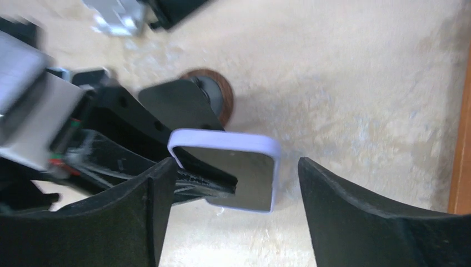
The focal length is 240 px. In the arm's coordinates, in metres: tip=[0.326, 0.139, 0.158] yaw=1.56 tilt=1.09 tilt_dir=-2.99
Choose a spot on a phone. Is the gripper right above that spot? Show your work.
Phone: pixel (241, 156)
Going straight down, the gripper lands at: (244, 163)
Error right in the picture ≈ 0.000 m
Error up in the picture ≈ 0.004 m
Picture right, in the arm's axes = (cos(yaw), sin(yaw)) = (cos(1.56), sin(1.56)) = (0.011, 1.000)
Picture up, in the arm's axes = (-sin(yaw), cos(yaw)) = (-1.000, 0.011)
Move = error right * picture right + error up * picture up = 0.000 * (0.011, 1.000) + 0.004 * (-1.000, 0.011) = (-0.004, 0.000) m
New position = tip + move = (0.326, 0.139) + (-0.004, 0.000) = (0.322, 0.139) m
Length of the move = sqrt((-0.004)^2 + 0.000^2) = 0.004 m
Lined up (within 0.02 m)? 0.004 < 0.02, so yes
